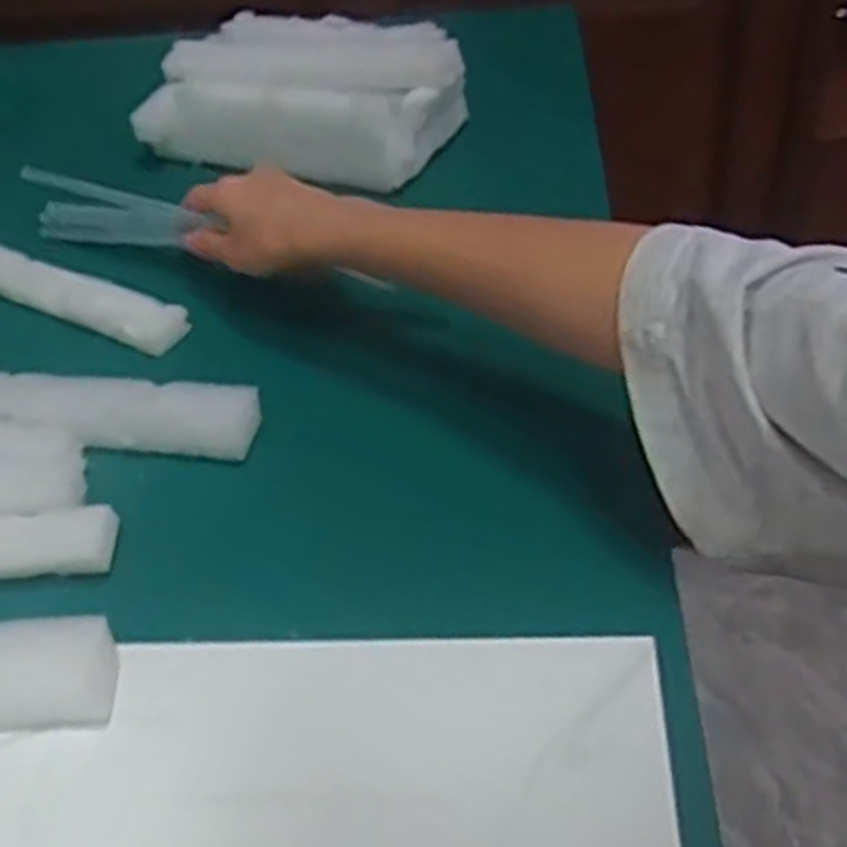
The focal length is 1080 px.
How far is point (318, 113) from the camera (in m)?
0.682
